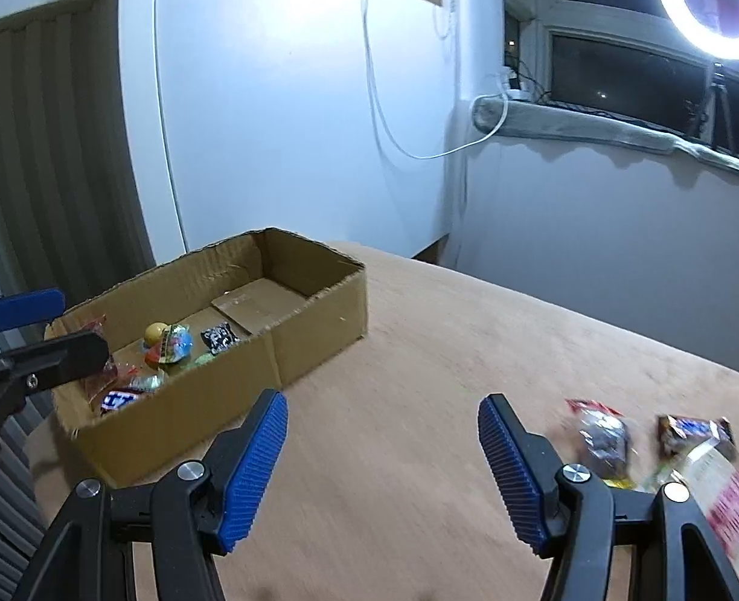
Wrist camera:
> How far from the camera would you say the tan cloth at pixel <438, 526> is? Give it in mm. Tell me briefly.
About 176 millimeters from the camera.
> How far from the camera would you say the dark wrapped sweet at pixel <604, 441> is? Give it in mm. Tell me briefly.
Looks like 187 millimeters.
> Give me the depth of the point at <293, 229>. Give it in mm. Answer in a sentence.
I'd estimate 481 millimeters.
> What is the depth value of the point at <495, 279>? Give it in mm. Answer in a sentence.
That's 845 millimeters.
